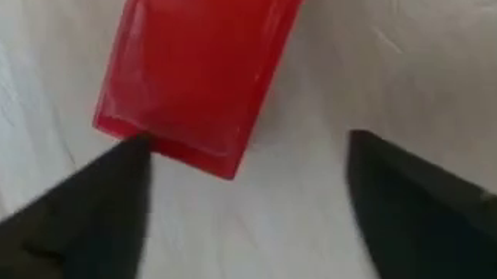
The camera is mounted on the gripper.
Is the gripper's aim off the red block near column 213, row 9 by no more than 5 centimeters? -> yes
